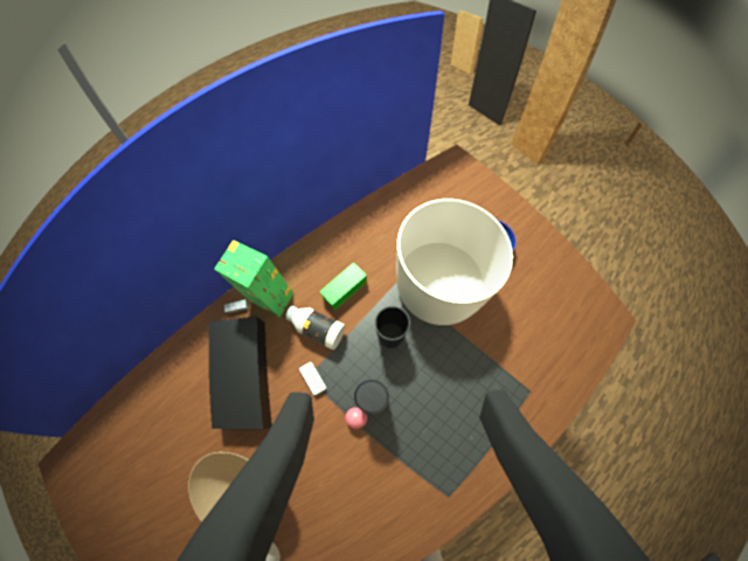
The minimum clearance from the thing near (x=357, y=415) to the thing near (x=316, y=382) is 6 cm.
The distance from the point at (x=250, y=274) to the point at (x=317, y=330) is 16 cm.
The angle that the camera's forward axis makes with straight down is 23 degrees.
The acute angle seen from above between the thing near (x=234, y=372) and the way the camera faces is 5 degrees.
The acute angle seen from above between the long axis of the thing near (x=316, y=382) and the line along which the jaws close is 57 degrees.
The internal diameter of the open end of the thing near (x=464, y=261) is 20 cm.
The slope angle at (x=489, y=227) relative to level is 90 degrees.
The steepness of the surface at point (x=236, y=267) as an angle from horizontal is 0 degrees.
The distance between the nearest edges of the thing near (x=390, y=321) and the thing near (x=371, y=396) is 7 cm.
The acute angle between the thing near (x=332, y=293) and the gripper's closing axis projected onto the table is 44 degrees.
